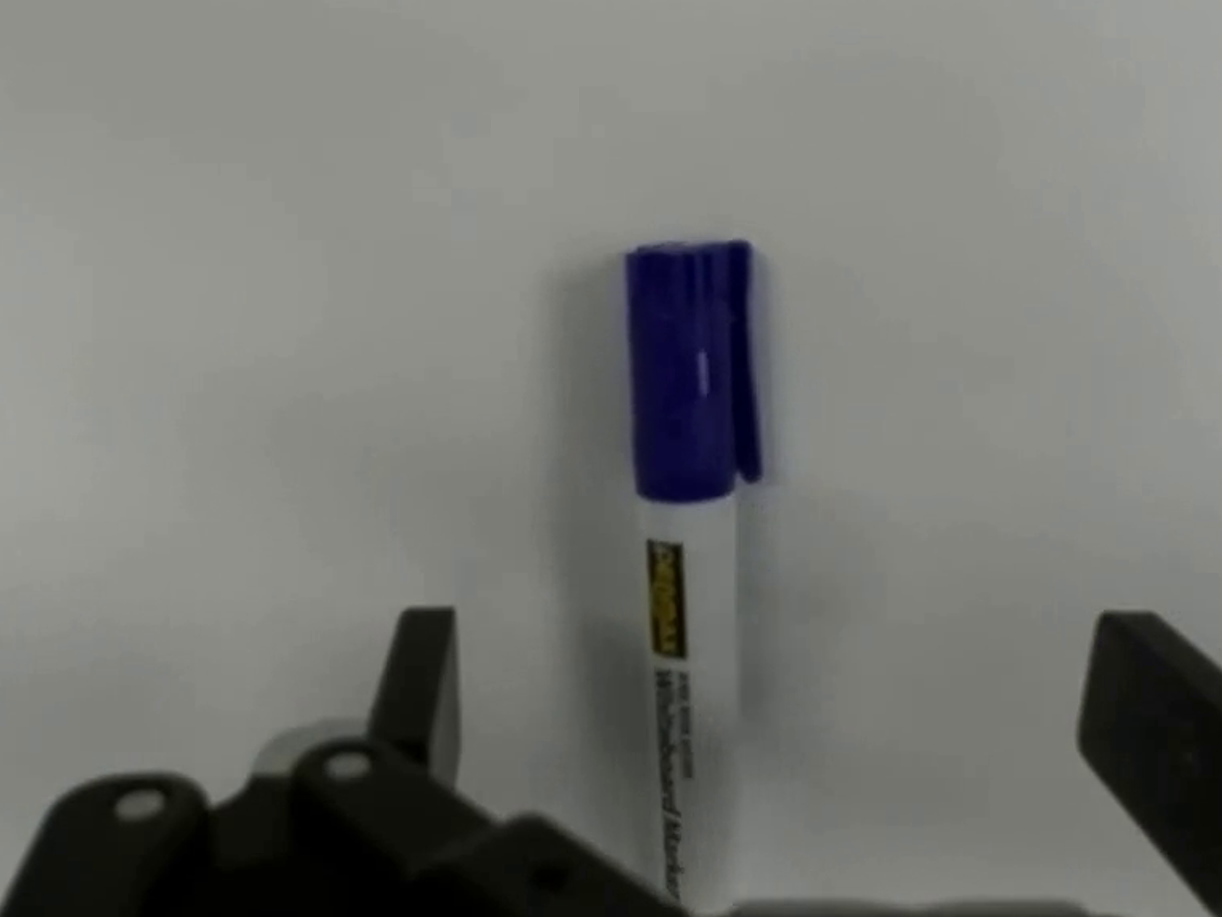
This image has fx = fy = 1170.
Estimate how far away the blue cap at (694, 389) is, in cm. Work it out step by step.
True size ≈ 3.8 cm
Opposite edges: (688, 245), (700, 500)
Apparent size = sqrt((700 - 688)^2 + (500 - 245)^2) = 255 px
Depth = focal length * true size / apparent size = 1170 * 3.8 / 255 = 17.4 cm
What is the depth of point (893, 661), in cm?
19.9
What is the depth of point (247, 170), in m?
0.182
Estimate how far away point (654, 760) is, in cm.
19.9
